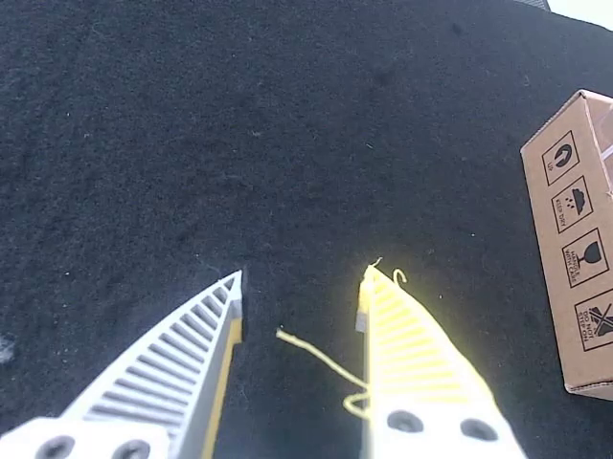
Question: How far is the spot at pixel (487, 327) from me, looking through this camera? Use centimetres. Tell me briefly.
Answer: The spot at pixel (487, 327) sits 21.4 centimetres from the camera.

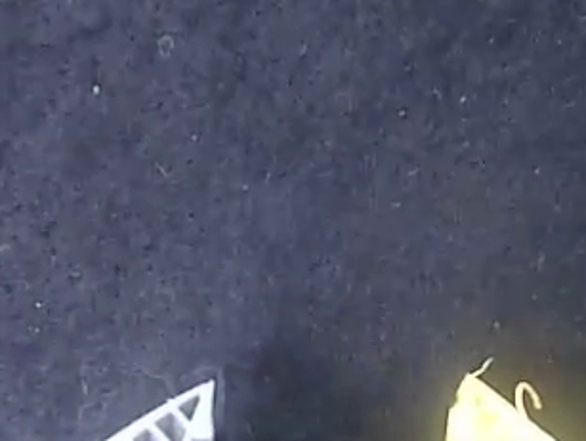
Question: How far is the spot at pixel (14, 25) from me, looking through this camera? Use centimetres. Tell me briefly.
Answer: The spot at pixel (14, 25) sits 14.9 centimetres from the camera.

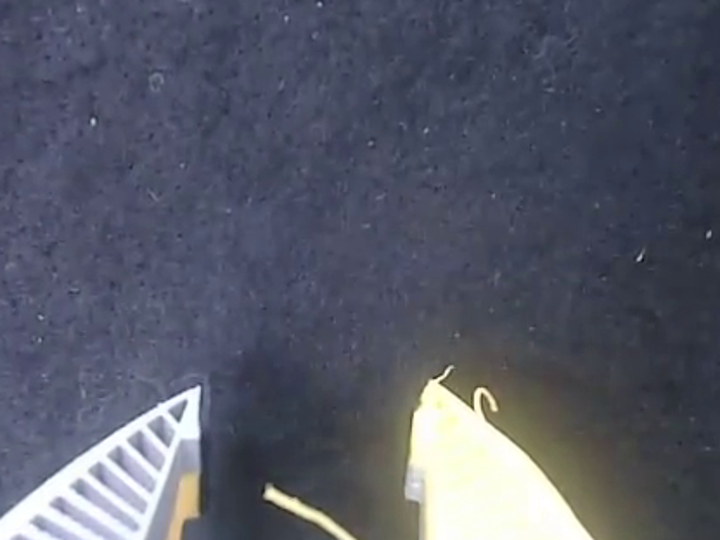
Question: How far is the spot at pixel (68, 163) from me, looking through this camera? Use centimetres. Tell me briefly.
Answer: The spot at pixel (68, 163) sits 14.1 centimetres from the camera.

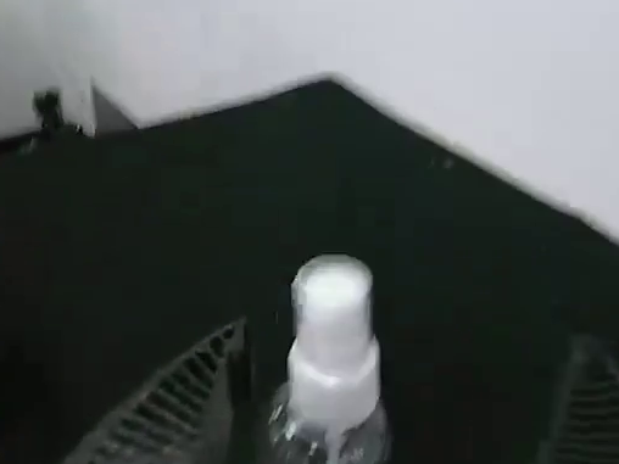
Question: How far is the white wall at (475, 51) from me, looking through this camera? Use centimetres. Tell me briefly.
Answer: The white wall at (475, 51) sits 46.3 centimetres from the camera.

